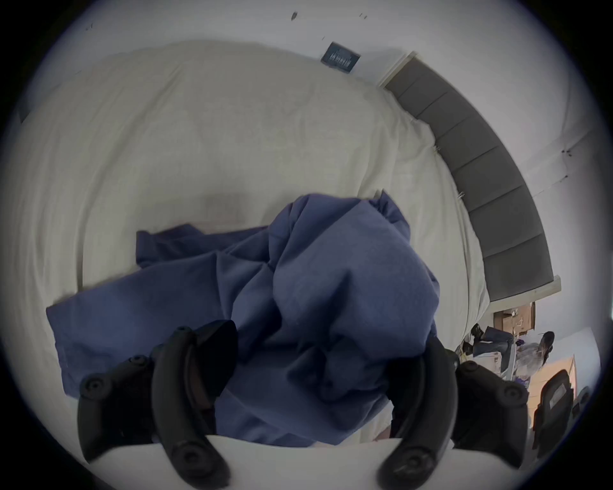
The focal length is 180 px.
- viewer distance to the surface at (x=320, y=302): 83 millimetres
- the surface at (x=341, y=120)/the surface at (x=247, y=258) farther from lens: the surface at (x=341, y=120)
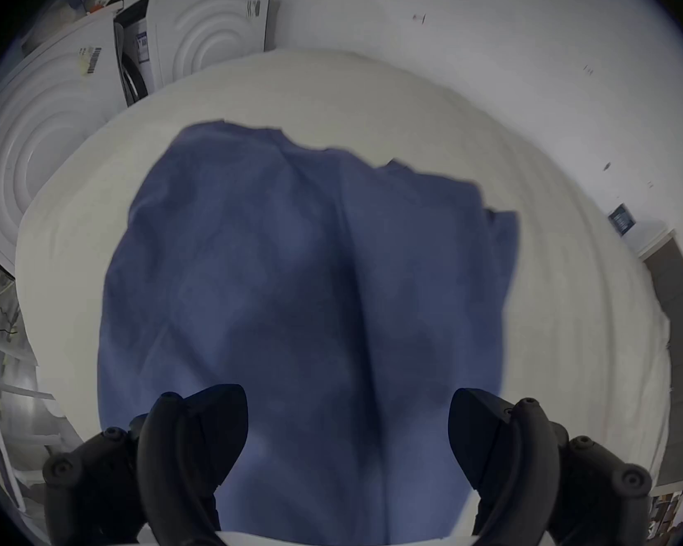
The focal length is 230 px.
- viewer distance to the surface at (x=459, y=341): 137 millimetres
- the surface at (x=302, y=339)/the surface at (x=204, y=411) farther from lens: the surface at (x=302, y=339)
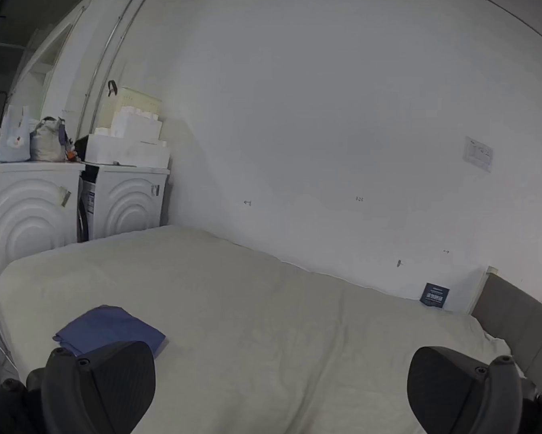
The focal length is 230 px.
- viewer distance to the surface at (x=190, y=86): 1501 millimetres
- the surface at (x=338, y=332)/the surface at (x=310, y=356) farther from lens: the surface at (x=338, y=332)
